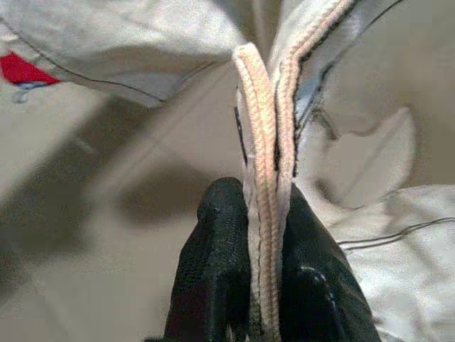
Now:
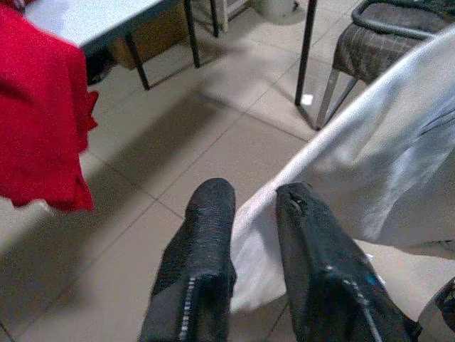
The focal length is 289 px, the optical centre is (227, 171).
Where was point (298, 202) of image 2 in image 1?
on the gripper
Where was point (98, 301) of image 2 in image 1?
[103, 246]
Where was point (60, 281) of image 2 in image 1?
[68, 225]
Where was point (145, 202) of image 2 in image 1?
[150, 145]
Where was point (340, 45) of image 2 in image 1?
out of view
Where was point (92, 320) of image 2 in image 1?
[97, 265]
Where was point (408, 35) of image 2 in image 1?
out of view
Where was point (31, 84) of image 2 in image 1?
out of view
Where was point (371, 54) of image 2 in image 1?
out of view
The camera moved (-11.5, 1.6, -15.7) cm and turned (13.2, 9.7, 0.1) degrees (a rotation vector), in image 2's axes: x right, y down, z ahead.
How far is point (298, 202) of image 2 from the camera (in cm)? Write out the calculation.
Match in image 1: it moves with the camera, so can't triangulate
Depth by eye ≈ 7.9 cm
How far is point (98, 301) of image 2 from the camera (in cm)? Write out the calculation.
Match in image 1: (103, 246)
Lens distortion: small
Corrected for the turn = (103, 246) rotated by (-13.2, -9.7, -0.1) degrees = (23, 336)
Parallax in x = 23 - 98 = -75 px
Pixels from centre = 23 - 227 = -204 px
Depth = (focal length · move right - pixels from centre · move ahead) / parallax = (289 · (-11.5) - (-204) · (-15.7)) / (-75) = (-3323.5 - 3202.8) / (-75) = -6526.3 / (-75) = 87.0 cm
